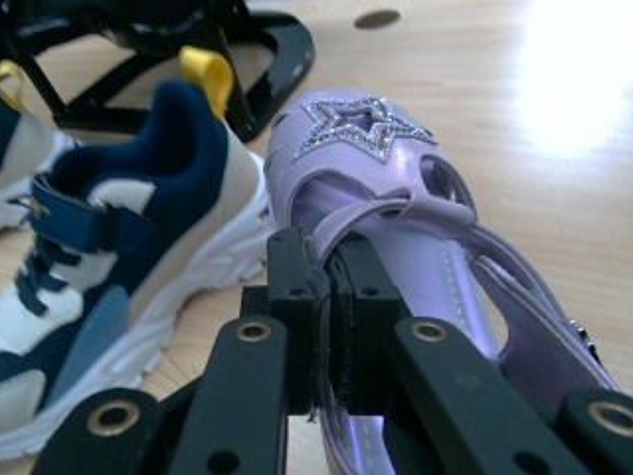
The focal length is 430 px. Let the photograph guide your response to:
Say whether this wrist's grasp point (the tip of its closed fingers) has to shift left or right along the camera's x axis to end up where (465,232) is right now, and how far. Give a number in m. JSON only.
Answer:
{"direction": "right", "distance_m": 0.042}

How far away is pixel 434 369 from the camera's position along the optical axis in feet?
0.20

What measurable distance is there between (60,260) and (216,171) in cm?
8.5

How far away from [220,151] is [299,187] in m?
0.10

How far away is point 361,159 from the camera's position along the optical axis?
0.12 m

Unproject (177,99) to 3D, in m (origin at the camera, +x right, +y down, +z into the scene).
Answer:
(-0.072, -0.071, 0.215)

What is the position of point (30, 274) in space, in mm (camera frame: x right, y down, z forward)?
(-141, 18, 199)

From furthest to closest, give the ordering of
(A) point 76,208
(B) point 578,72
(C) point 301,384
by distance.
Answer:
(B) point 578,72, (A) point 76,208, (C) point 301,384

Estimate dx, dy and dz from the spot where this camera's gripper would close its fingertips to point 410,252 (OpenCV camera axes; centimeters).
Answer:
(2.8, -0.2, 1.2)

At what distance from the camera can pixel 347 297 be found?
79 millimetres

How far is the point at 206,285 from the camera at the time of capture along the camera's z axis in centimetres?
24.4

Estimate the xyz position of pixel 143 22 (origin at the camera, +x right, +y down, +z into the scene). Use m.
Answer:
(-0.124, -0.154, 0.295)

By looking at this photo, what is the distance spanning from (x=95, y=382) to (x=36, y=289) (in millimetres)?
53

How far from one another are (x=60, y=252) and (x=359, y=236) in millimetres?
152

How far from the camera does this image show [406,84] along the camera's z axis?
1.215ft

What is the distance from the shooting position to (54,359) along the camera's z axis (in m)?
0.19

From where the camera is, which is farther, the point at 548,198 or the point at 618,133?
the point at 618,133

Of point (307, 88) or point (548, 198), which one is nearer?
point (548, 198)

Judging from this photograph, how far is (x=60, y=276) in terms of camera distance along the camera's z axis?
18.9 centimetres

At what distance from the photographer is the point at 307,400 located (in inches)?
3.13

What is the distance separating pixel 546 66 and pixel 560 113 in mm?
66

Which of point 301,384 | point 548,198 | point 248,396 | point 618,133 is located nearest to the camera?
point 248,396

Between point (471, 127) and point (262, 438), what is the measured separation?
30.5cm

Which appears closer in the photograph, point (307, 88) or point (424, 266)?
point (424, 266)

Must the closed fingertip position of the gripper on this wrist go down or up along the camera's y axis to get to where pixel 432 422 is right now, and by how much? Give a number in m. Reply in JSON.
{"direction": "down", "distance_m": 0.018}

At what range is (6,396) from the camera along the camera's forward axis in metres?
0.18

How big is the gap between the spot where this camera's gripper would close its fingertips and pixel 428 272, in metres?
0.04
